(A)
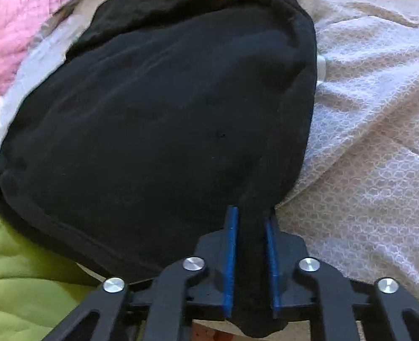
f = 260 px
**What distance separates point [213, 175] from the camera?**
13.9 centimeters

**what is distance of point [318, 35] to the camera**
15.6 centimeters

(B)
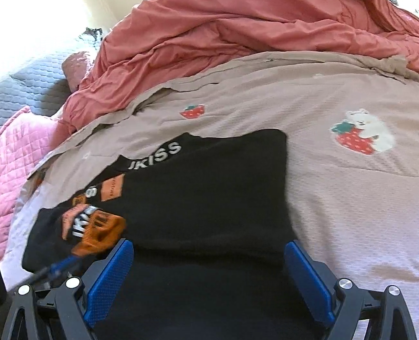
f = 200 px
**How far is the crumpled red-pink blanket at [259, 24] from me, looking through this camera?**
40.2 centimeters

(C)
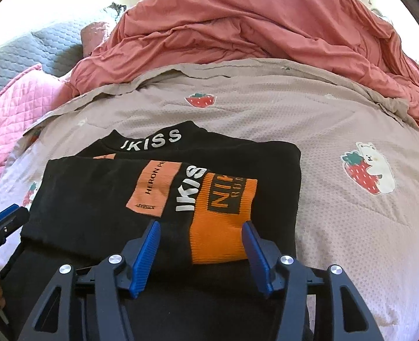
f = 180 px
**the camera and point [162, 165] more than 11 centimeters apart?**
Yes

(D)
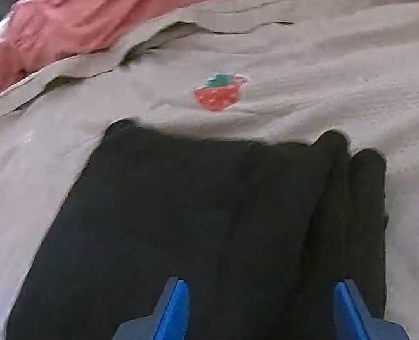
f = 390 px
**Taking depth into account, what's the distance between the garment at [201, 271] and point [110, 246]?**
5.7 centimeters

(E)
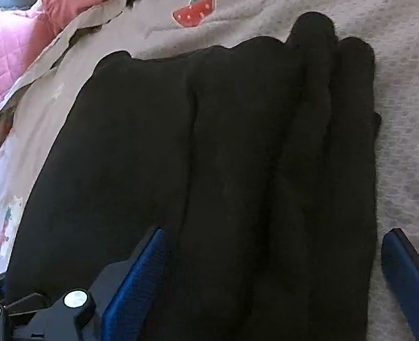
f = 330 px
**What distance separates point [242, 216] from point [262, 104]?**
4.3 centimeters

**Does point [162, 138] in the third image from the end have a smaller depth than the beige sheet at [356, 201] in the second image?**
No

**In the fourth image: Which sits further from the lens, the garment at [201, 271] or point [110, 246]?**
Point [110, 246]

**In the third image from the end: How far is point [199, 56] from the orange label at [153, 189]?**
43.2 centimeters

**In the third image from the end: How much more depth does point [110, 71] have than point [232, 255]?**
28.8 centimeters

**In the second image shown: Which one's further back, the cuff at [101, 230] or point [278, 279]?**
The cuff at [101, 230]

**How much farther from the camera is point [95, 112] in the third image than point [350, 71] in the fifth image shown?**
24.9 centimeters

